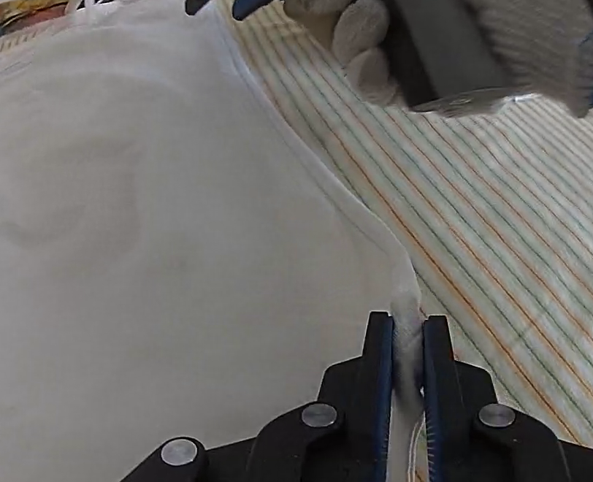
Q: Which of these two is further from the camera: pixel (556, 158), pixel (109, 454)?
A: Farther: pixel (556, 158)
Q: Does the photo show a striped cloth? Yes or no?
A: Yes
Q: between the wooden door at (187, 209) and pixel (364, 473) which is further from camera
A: I can't tell, because I don't see any wooden door.
